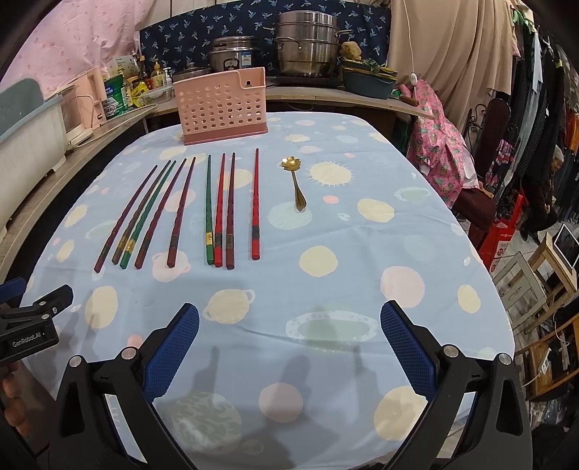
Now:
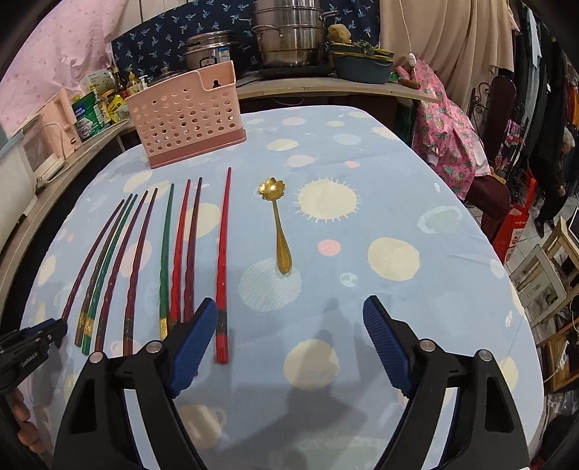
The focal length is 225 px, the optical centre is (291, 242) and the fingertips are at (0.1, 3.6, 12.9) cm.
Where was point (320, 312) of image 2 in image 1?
[325, 232]
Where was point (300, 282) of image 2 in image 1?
[311, 215]
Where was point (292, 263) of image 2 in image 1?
[306, 205]
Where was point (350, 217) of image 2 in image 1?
[346, 185]
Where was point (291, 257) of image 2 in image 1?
[305, 201]
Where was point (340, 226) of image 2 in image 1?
[339, 189]
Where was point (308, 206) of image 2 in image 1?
[317, 176]
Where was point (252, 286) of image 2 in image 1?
[277, 216]
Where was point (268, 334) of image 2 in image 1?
[288, 242]
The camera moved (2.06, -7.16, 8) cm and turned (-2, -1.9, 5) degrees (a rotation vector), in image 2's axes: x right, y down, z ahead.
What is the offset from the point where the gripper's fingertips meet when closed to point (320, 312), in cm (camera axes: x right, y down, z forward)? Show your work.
Match in image 1: (325, 232)
Lens distortion: small
With the camera's turn undone = (325, 232) rotated by (2, 1.9, -5) degrees = (331, 221)
Parallax in y = 221 − 312 = -91 px
Pixels from centre = 221 − 242 = -21 px
Depth = (focal length × move down − pixels from centre × move ahead) / parallax = (225 × (-7.16) − (-21) × 8) / (-91) = (-1611 − (-168)) / (-91) = -1443 / (-91) = 15.9 cm
Right of the camera ≈ 2.2 cm
Down from the camera ≈ 5.1 cm
From the fingertips = (right, down, depth) − fingertips = (2.2, 5.1, 15.9) − (0.1, 3.6, 12.9) = (2.1, 1.5, 3.0) cm
Would closing now pinch that exact spot? no
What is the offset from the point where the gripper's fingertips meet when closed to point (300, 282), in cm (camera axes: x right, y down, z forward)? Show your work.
Match in image 1: (311, 215)
Lens distortion: small
With the camera's turn undone = (311, 215) rotated by (2, 1.9, -5) degrees = (316, 205)
Parallax in y = 205 − 282 = -77 px
Pixels from centre = 205 − 242 = -37 px
Depth = (focal length × move down − pixels from centre × move ahead) / parallax = (225 × (-7.16) − (-37) × 8) / (-77) = (-1611 − (-296)) / (-77) = -1315 / (-77) = 17.1 cm
Right of the camera = (x − centre x) × depth / focal length = (300 − 291) × 17.1 / 225 = 0.7 cm
Down from the camera = (y − centre y) × depth / focal length = (282 − 242) × 17.1 / 225 = 3.0 cm
From the fingertips = (right, down, depth) − fingertips = (0.7, 3.0, 17.1) − (0.1, 3.6, 12.9) = (0.6, -0.6, 4.2) cm
Would closing now pinch that exact spot? no
